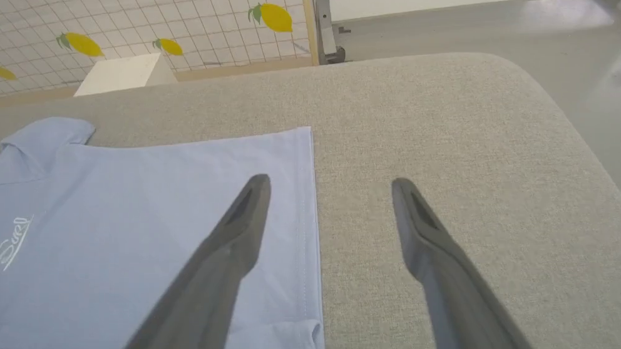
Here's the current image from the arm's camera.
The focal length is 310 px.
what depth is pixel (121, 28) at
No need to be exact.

The camera is 89 cm from pixel (121, 28).

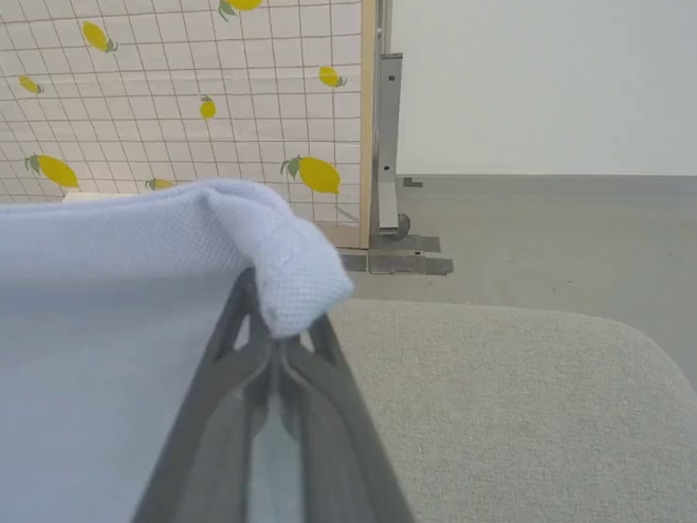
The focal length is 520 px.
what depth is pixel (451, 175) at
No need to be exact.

The camera is 126 cm from pixel (451, 175).

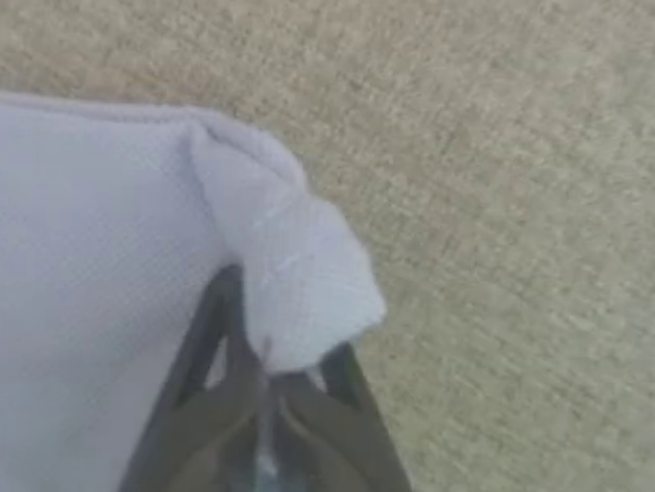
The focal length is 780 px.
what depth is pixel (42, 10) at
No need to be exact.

The camera is 11 cm from pixel (42, 10).

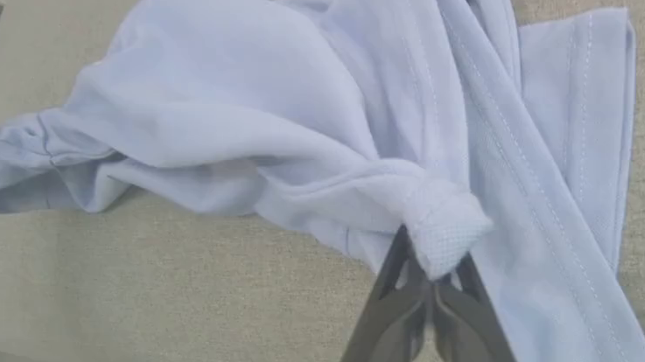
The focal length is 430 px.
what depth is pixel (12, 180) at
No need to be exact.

The camera is 29 cm from pixel (12, 180).

